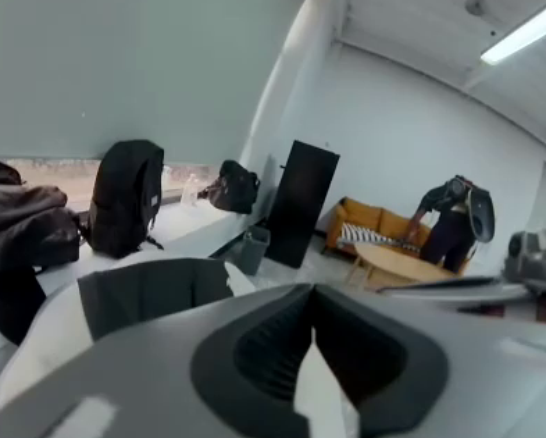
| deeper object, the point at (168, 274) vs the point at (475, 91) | The point at (475, 91) |
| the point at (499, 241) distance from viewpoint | 2.20 m |
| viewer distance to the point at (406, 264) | 1.35 m |
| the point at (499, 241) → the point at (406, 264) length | 2.68 m |
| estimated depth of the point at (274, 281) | 1.60 m |
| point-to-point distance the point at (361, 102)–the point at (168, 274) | 2.81 m |
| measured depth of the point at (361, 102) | 2.31 m |
